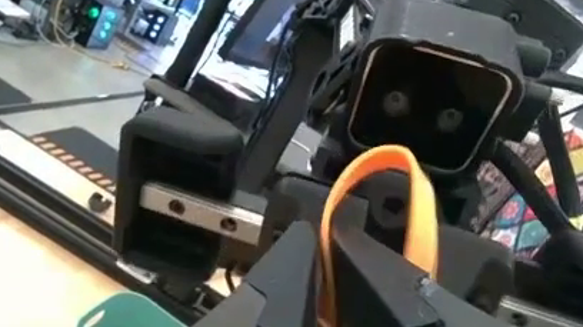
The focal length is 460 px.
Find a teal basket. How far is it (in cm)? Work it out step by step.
Pixel: (126, 319)
Edges: (83, 316), (172, 316)
Apparent span = 172 - 83 = 89 px
Actual span ≈ 8.8 cm
Distance = focal length × actual span / apparent span = 460 × 8.8 / 89 = 45.5 cm
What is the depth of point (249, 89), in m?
1.017
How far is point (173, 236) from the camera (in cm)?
19.0
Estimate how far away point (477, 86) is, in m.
0.145
